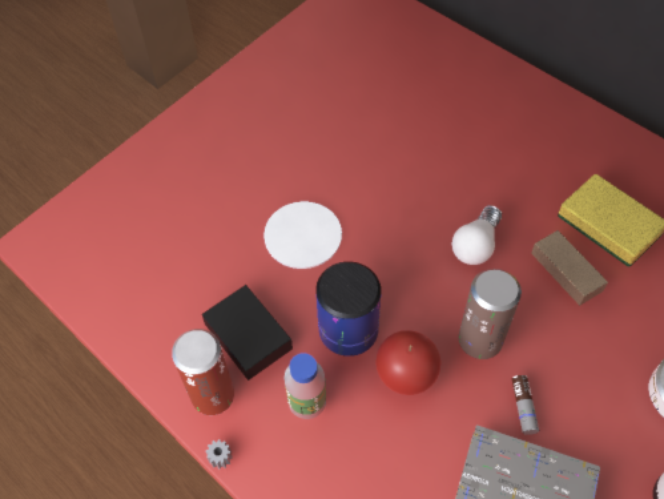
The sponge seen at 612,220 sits 108.1 cm from the camera.
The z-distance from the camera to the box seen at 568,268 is 104.9 cm.
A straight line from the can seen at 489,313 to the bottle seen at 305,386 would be 21.4 cm long.
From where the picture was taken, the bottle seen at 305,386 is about 90.8 cm away.
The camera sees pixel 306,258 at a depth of 108.6 cm.
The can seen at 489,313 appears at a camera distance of 90.9 cm.
